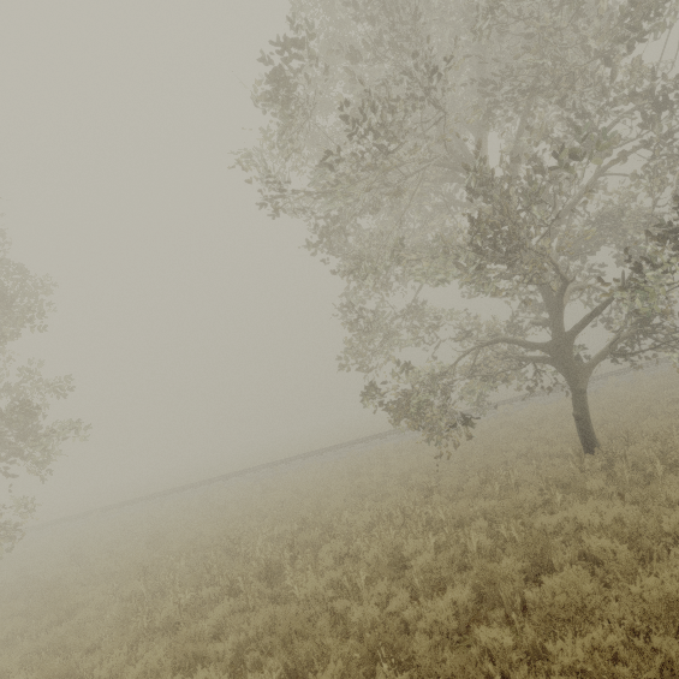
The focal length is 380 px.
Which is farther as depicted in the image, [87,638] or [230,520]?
[230,520]

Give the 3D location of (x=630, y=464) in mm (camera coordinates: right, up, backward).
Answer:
(7040, -3051, -9271)

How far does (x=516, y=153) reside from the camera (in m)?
11.3

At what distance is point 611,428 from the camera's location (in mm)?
13524

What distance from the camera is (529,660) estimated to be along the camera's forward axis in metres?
4.72

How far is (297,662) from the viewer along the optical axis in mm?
5569

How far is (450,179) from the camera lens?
42.1 ft

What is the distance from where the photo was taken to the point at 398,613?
610 centimetres

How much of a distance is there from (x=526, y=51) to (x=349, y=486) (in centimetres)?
1439

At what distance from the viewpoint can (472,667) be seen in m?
4.52

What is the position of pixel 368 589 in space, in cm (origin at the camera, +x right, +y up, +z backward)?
(53, -458, -691)

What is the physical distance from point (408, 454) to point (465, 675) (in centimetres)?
1528

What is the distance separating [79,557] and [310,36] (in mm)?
19059

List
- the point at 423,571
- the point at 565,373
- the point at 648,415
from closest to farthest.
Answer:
the point at 423,571 < the point at 565,373 < the point at 648,415

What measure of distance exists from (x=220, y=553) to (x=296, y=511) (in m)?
3.21

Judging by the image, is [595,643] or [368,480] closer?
[595,643]

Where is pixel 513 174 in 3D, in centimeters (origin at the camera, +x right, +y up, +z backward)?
(515, 484, -1154)

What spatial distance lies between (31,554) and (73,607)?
12.2m

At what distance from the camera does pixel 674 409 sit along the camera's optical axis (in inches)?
523

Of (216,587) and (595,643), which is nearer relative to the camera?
(595,643)

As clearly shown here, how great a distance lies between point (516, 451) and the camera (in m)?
14.0

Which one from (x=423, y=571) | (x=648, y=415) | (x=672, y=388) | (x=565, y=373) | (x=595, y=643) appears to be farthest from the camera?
(x=672, y=388)
